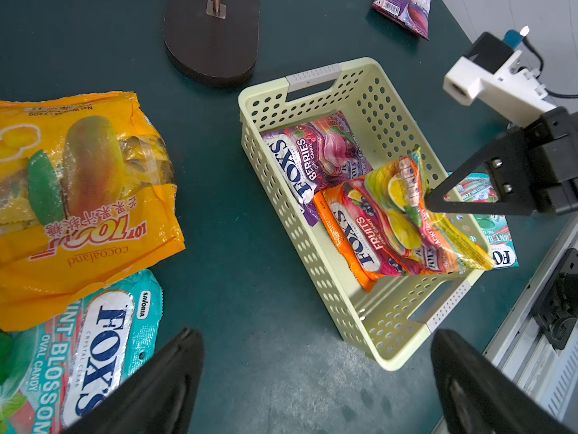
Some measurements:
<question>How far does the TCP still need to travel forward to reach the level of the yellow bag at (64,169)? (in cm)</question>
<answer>Roughly 13.6cm.</answer>
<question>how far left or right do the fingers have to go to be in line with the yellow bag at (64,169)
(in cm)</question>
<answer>It comes to 20.8cm to the left.</answer>
